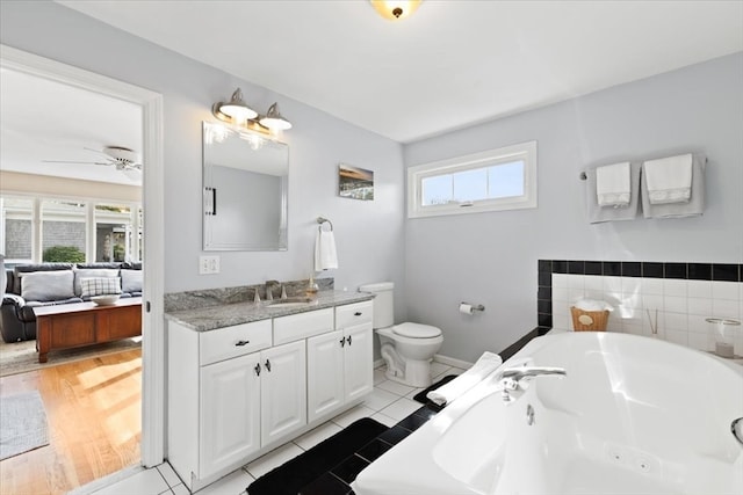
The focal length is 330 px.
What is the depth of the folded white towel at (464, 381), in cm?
159.3
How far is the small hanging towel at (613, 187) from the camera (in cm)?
224.2
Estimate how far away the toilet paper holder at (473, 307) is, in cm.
300.6
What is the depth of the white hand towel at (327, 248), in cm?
264.8
